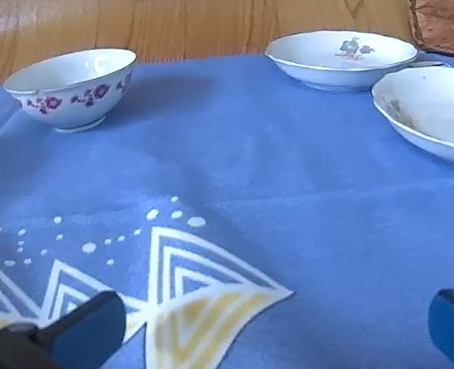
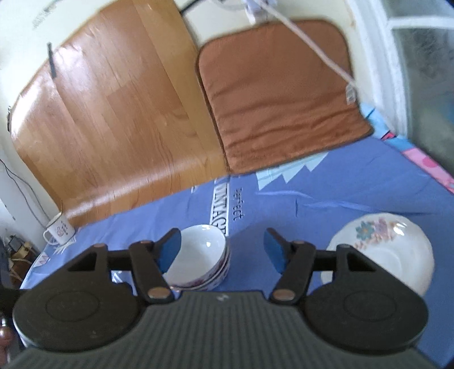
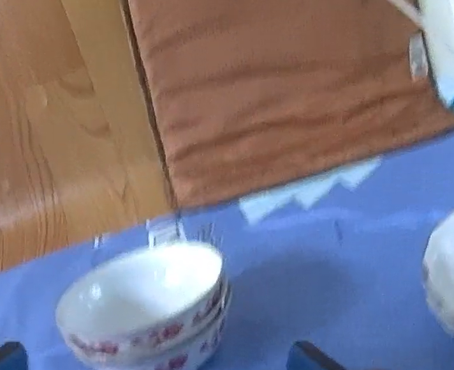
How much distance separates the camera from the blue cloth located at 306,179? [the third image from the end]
24.2 cm.
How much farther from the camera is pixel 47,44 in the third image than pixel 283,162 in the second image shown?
8.8 cm.
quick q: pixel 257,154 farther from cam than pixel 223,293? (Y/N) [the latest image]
Y.
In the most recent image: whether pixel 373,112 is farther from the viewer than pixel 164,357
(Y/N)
Y.
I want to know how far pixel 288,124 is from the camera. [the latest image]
57.9 cm.
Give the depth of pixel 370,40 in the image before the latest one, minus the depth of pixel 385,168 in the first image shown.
9.4 cm.
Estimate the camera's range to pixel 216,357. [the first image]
15.4 cm.
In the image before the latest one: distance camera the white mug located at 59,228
55.5 cm.
